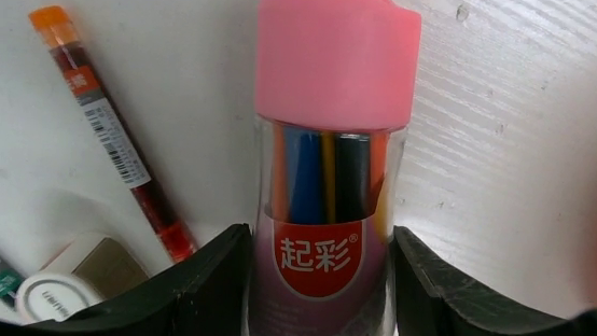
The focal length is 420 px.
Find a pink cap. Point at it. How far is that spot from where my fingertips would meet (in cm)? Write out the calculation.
Where the fingertips would meet: at (321, 234), depth ≈ 14.9 cm
Pink cap: at (338, 47), depth ≈ 9.2 cm
Forward = object depth - fingertip depth = 9.2 - 14.9 = -5.7 cm
Right of the fingertips ≈ 0.6 cm
Down from the fingertips ≈ -4.7 cm
Total distance = √(forward² + right² + down²) = √((-5.7)² + 0.6² + (-4.7)²) = 7.4 cm
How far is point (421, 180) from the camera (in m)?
0.151
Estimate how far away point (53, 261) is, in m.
0.139
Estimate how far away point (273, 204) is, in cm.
10.8
